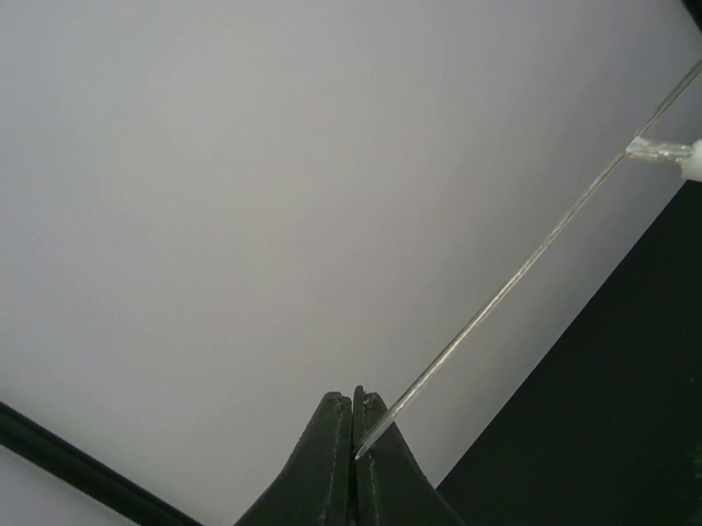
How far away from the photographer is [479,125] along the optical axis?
0.681 meters

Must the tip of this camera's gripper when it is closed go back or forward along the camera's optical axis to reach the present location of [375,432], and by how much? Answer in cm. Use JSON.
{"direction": "back", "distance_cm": 2.5}

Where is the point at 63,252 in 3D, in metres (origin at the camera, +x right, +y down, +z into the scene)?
(-0.380, -0.017, 0.559)

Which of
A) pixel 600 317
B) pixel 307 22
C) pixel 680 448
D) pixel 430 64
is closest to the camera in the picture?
pixel 680 448

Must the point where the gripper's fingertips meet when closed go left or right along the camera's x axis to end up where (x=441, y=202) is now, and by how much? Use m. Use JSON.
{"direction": "right", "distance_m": 0.139}

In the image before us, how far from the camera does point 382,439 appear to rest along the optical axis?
6.9 centimetres

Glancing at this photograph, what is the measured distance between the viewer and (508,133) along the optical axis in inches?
27.33

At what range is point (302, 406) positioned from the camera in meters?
0.666

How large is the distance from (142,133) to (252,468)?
1.678 feet

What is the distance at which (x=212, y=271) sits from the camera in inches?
23.93

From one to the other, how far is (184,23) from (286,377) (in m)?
0.511

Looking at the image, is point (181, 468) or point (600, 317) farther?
point (600, 317)

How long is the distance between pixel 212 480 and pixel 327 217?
1.422 ft

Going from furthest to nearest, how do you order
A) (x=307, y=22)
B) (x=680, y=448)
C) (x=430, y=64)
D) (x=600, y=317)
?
(x=600, y=317) → (x=430, y=64) → (x=307, y=22) → (x=680, y=448)

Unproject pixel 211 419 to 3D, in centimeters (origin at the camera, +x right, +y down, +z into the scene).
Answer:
(-21.0, 22.7, 63.4)

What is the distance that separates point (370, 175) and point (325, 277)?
16.7 cm

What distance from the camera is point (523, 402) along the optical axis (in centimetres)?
72.2

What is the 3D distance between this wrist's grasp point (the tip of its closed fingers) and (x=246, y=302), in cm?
55.2

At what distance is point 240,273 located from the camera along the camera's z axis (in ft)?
2.027

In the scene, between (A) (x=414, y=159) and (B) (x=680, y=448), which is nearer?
(B) (x=680, y=448)

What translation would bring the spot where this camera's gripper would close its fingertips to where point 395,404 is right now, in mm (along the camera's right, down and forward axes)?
(67, 189, 591)

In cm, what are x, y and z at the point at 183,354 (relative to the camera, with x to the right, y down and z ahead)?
(-24.2, 12.7, 61.3)

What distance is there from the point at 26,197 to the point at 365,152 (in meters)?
0.452

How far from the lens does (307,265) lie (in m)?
0.641

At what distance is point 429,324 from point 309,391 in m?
0.218

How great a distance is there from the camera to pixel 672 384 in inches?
22.02

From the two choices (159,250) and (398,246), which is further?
(398,246)
